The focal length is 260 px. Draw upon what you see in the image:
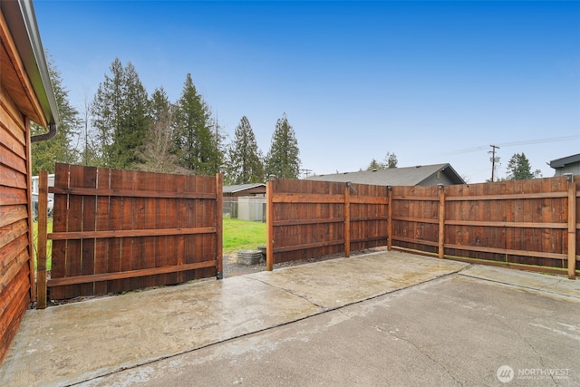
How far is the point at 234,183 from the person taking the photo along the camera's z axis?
29359 millimetres

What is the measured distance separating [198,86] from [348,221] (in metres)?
23.6

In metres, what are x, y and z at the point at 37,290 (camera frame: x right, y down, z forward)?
(-2.75, 1.06, 2.83)

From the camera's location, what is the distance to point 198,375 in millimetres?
1752

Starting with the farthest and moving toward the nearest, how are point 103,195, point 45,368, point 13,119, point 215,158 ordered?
point 215,158, point 103,195, point 13,119, point 45,368

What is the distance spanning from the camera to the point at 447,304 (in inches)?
124

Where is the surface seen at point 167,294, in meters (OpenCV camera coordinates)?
(-1.60, 1.31, 3.38)

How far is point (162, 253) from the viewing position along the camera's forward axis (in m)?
3.60

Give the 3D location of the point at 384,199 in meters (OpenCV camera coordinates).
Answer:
(2.45, 0.16, 6.72)

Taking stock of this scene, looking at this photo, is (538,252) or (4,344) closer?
(4,344)

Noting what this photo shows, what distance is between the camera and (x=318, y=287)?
3.73 m

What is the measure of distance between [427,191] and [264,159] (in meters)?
26.6

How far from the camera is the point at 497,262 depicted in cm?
514

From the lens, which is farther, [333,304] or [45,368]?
[333,304]

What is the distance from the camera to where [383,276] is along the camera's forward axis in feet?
14.2

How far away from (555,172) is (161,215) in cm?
1462

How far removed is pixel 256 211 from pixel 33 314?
43.1 feet

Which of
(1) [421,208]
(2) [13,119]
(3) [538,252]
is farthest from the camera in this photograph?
(1) [421,208]

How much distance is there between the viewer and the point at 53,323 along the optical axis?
2.49 meters

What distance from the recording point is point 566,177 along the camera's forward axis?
4.38m

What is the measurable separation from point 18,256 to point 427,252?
22.7 ft

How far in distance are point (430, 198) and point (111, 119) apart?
75.2 ft

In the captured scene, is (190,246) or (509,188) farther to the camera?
(509,188)
